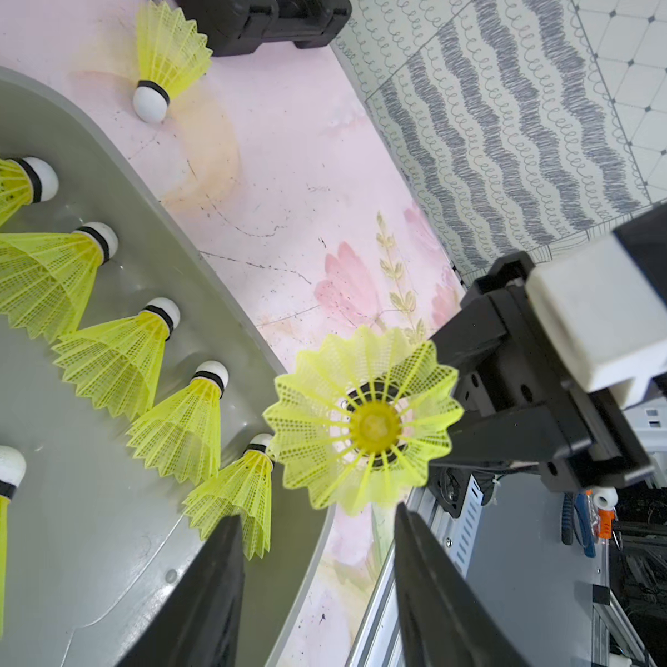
will need to grip the corner shuttlecock located at (359, 420), how wide is it
[1] 7 cm
[2] 11 cm
-> [1] 7 cm
what depth is the corner shuttlecock located at (359, 420) at
[1] 4 cm
[2] 15 cm
[3] 8 cm
[4] 28 cm
-> [2] 15 cm
